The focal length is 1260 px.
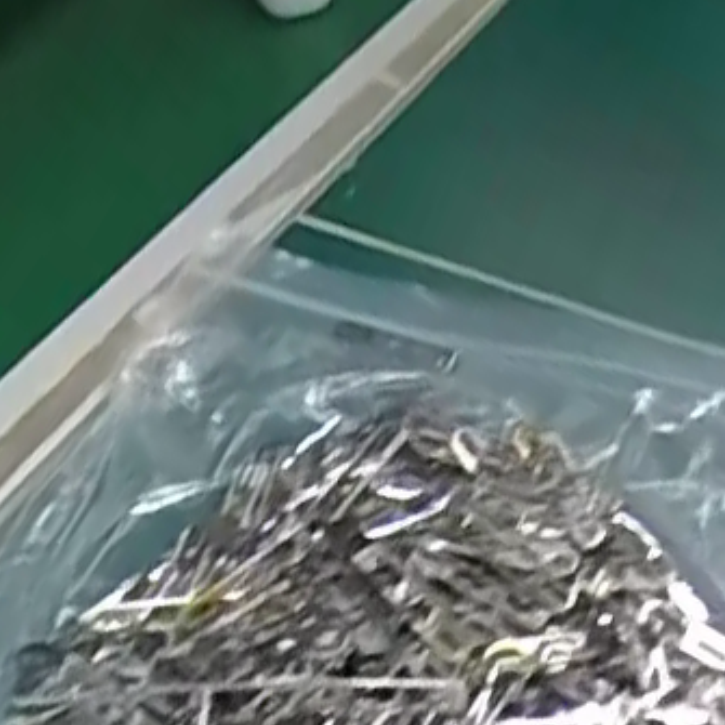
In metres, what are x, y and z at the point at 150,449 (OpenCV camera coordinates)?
(-0.067, 0.027, 0.405)

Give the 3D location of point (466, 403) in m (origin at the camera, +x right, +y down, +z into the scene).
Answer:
(0.034, 0.013, 0.414)

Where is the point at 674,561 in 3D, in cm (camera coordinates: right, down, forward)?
(8.9, 5.7, 35.8)

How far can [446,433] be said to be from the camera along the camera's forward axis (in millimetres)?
398

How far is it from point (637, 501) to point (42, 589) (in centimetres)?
17.5

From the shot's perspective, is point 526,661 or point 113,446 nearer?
point 526,661

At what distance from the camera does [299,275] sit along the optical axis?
0.46 m

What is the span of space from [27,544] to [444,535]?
0.12m

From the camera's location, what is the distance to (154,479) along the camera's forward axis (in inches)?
15.66

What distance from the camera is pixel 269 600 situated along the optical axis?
0.36 m

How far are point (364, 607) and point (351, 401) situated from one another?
0.263 feet

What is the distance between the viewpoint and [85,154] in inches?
31.83

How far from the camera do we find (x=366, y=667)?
342mm

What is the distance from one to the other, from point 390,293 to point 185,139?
1.149ft

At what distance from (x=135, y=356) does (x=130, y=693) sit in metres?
0.12

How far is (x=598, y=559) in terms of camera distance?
36.1 cm

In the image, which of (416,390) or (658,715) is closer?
(658,715)

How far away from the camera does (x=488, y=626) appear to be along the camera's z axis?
1.147 feet

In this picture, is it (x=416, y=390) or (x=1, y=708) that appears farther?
(x=416, y=390)

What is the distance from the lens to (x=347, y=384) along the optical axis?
16.31 inches

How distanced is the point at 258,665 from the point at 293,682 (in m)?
0.01
